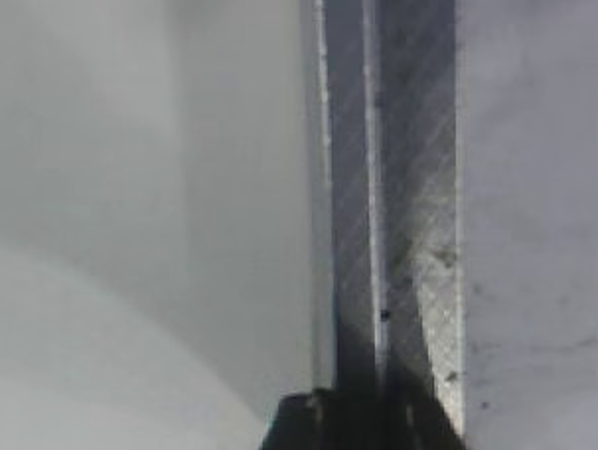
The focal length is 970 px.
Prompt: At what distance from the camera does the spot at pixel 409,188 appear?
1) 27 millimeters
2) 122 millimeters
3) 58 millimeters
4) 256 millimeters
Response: 2

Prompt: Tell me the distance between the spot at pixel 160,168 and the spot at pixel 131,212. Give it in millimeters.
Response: 7 millimeters.

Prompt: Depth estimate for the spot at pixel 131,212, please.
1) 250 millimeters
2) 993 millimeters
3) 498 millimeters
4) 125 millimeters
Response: 4

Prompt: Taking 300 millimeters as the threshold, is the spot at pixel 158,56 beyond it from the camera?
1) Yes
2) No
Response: 2

